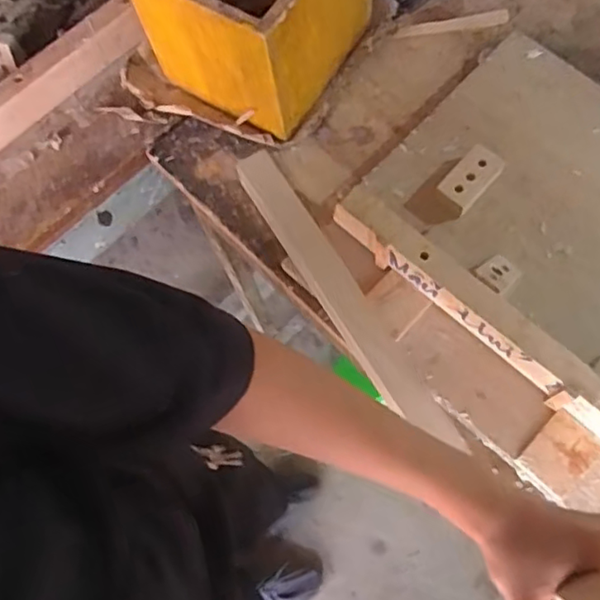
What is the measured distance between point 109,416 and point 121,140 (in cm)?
55.3

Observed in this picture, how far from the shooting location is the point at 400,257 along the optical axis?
0.601m

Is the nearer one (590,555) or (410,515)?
(590,555)

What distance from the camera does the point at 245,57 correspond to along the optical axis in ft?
2.120

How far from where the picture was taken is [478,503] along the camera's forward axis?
36.2 cm

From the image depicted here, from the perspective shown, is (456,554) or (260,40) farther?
(456,554)

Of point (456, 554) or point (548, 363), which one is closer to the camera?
point (548, 363)

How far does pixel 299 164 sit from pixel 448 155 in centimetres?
18.0

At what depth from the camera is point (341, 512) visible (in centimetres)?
133.4

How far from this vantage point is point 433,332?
24.31 inches

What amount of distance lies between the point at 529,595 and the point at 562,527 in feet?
0.144

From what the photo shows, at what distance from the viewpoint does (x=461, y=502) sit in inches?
14.37

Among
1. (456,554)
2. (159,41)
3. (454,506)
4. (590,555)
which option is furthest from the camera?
(456,554)

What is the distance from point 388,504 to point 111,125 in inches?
38.34

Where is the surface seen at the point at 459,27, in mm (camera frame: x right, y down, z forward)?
(215, -361, 807)

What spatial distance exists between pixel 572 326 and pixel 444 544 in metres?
0.859

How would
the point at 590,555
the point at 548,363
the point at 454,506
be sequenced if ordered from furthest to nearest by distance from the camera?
1. the point at 548,363
2. the point at 454,506
3. the point at 590,555

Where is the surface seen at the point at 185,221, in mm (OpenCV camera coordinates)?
(-309, -210, 1682)

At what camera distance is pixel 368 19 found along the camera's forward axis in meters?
0.763

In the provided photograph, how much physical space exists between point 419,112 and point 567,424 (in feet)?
1.378

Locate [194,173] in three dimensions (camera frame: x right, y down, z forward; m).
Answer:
(-0.127, -0.153, 0.755)

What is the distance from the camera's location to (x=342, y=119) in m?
0.755

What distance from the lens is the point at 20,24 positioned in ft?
2.891
